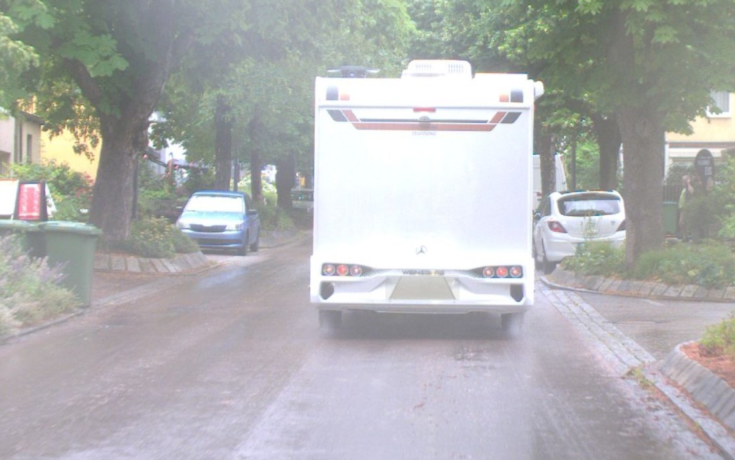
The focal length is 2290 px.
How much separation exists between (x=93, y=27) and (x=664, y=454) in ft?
83.2

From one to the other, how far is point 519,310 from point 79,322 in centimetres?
579

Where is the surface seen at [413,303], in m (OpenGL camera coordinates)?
(0.46, -0.71, -22.40)

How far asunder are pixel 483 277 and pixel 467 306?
1.06 ft

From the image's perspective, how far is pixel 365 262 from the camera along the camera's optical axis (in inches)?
885

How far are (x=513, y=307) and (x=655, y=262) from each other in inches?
456

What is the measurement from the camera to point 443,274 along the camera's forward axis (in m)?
22.3

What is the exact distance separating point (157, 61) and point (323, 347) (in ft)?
65.8

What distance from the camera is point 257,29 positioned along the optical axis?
39.8 m

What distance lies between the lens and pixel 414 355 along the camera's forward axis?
22.4 meters

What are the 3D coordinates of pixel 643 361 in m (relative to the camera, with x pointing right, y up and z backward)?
(2.47, -1.17, -20.43)

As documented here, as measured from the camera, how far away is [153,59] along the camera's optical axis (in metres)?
40.9

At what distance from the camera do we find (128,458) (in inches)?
507

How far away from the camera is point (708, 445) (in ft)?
44.8

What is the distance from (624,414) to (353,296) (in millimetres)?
7300

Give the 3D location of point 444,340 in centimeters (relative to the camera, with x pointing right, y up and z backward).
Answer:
(76, -109, -2252)

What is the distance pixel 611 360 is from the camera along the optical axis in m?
20.2

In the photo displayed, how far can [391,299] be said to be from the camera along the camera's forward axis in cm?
2243

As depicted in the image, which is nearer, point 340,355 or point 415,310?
point 340,355

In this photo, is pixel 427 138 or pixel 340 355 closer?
pixel 340 355
